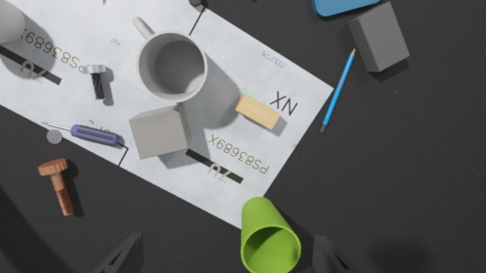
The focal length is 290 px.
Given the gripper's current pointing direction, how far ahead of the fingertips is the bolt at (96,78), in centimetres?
That'd be 29.9 centimetres.
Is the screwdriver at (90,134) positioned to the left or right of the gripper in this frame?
The screwdriver at (90,134)? left.
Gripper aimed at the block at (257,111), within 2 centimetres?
no
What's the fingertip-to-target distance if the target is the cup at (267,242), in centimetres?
About 35.0 centimetres from the cup at (267,242).
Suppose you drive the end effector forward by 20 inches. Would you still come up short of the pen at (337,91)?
no
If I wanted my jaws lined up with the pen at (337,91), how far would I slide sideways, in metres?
That's 0.165 metres right.
